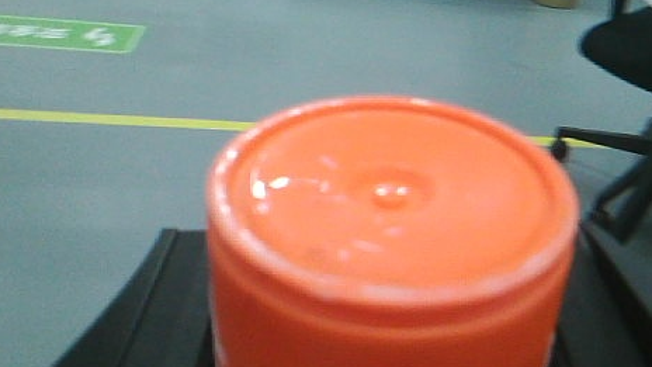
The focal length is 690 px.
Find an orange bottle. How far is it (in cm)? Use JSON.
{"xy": [394, 259], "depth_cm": 7.6}
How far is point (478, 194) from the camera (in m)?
0.085
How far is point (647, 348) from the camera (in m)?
0.098
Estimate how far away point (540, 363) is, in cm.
8.0
